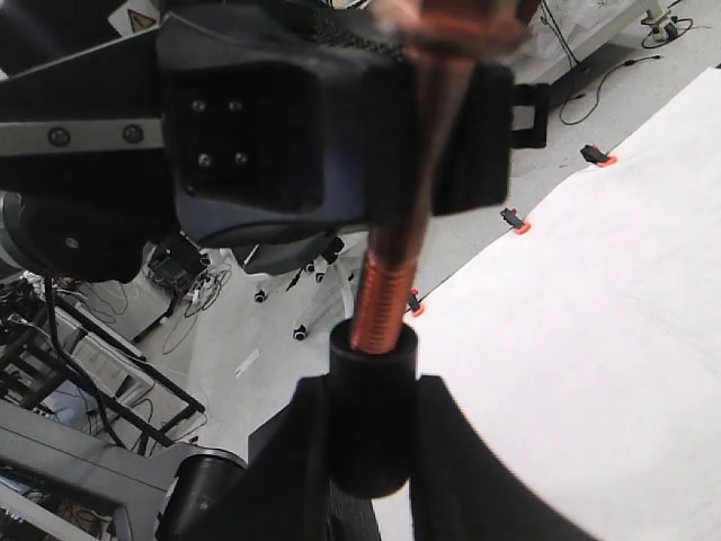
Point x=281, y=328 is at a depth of 107in.
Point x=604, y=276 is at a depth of 22in.
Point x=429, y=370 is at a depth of 24in.
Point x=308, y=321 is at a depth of 101in.
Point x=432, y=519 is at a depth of 3in.
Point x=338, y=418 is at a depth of 4in.
